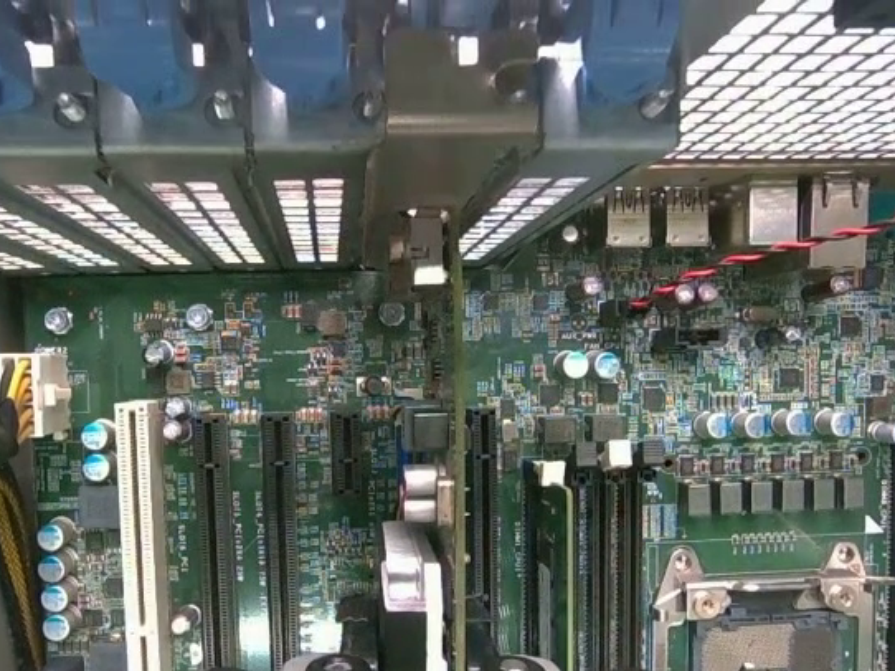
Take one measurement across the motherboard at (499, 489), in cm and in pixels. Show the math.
Real size: about 27.3 cm
Edge pixels: (37, 475), (887, 502)
Size in pixels = sqrt((887 - 37)^2 + (502 - 475)^2) = 850 px
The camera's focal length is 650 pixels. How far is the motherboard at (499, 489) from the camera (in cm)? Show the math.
Depth = focal length * real size / size in pixels = 650 * 27.3 / 850 = 20.9 cm
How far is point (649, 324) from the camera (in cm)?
20.5
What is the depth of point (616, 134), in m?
0.09
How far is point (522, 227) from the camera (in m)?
0.14
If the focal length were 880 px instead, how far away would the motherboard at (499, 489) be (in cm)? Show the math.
Depth = focal length * real size / size in pixels = 880 * 27.3 / 850 = 28.3 cm
